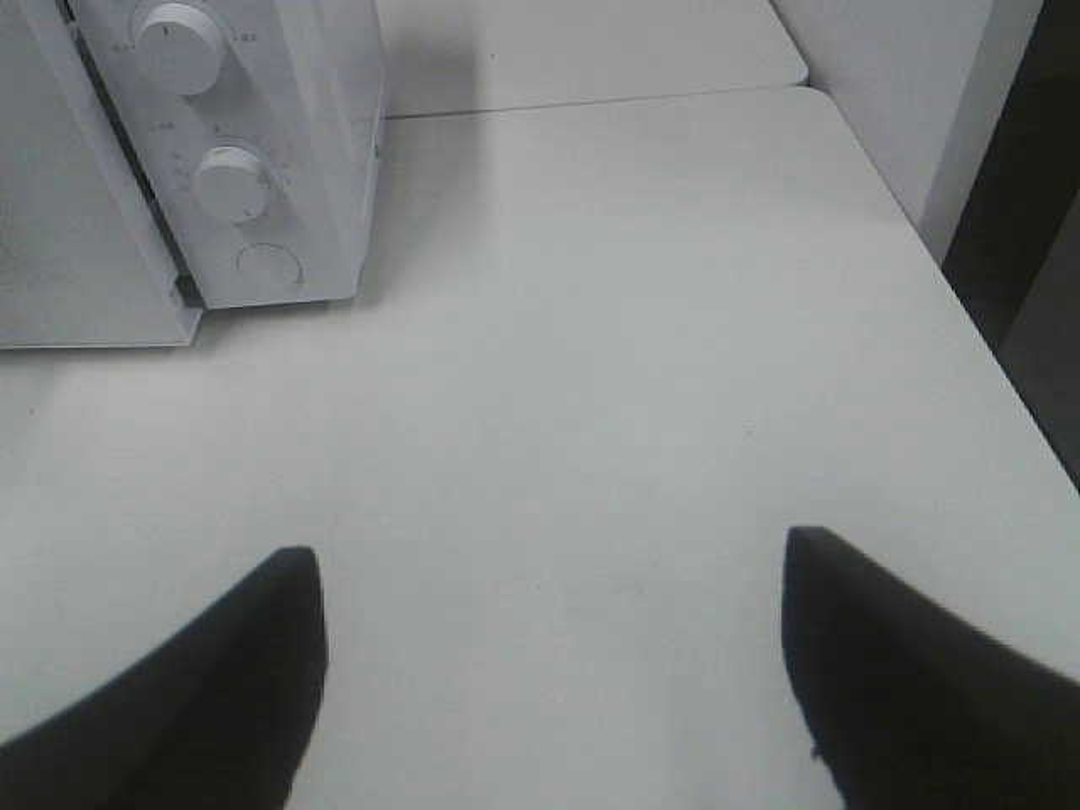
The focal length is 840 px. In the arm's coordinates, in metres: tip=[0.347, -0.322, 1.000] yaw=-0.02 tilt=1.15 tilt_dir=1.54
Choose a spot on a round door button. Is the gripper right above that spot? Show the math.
Round door button: at (181, 46)
Where the gripper would land: below the picture
Offset right in the picture: about -0.153 m
Offset up in the picture: about 0.312 m
Picture right, in the arm's axes = (cos(yaw), sin(yaw)) = (cos(-0.02), sin(-0.02)) = (1.000, -0.020)
Picture up, in the arm's axes = (-sin(yaw), cos(yaw)) = (0.020, 1.000)
Move = offset right * picture right + offset up * picture up = -0.153 * (1.000, -0.020) + 0.312 * (0.020, 1.000) = (-0.147, 0.315) m
Target = tip + move = (0.347, -0.322) + (-0.147, 0.315) = (0.200, -0.007) m
Distance to move = sqrt((-0.147)^2 + 0.315^2) = 0.348 m
Lined up (within 0.02 m)? 0.348 >= 0.02, so no
